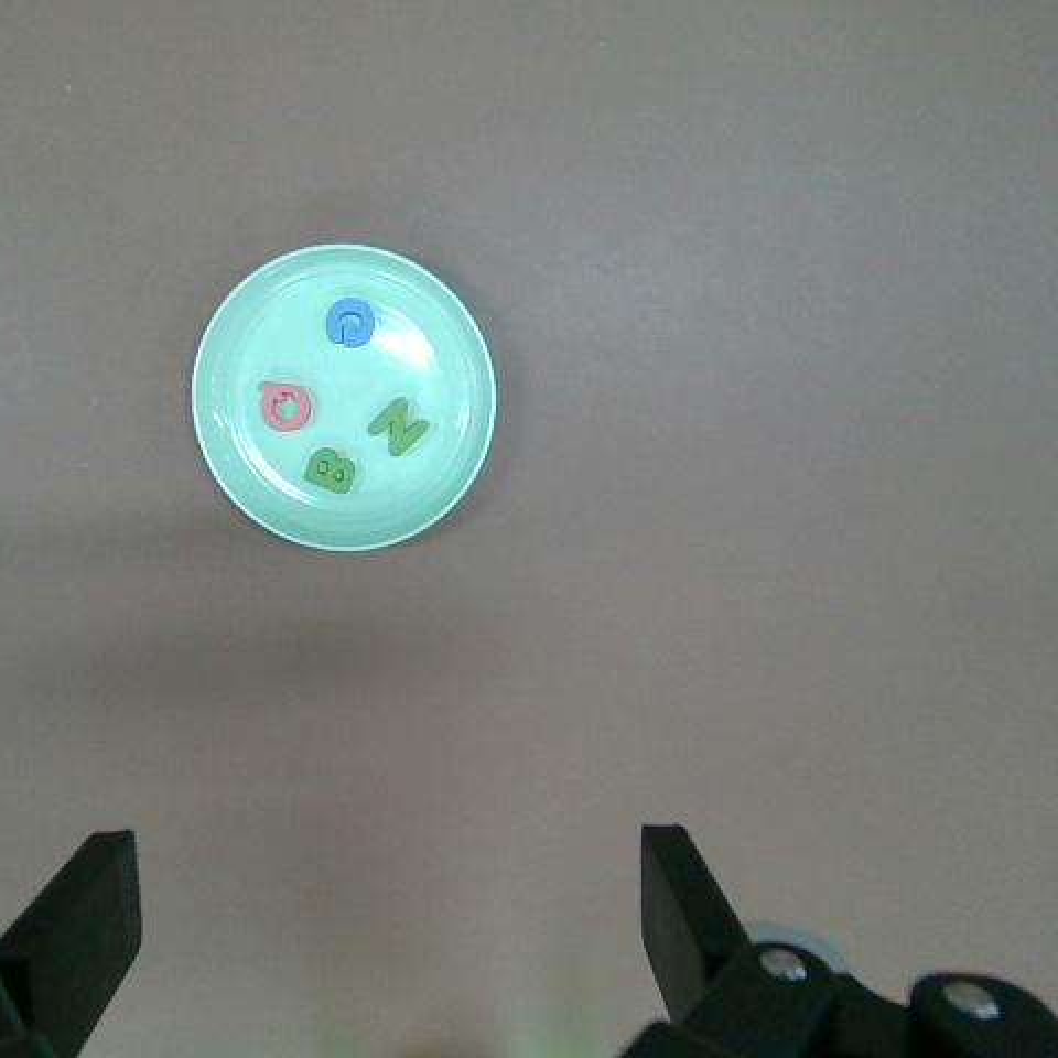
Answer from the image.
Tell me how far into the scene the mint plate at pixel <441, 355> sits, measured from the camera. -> 56.9 centimetres
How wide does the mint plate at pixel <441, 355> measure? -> 19.8 centimetres
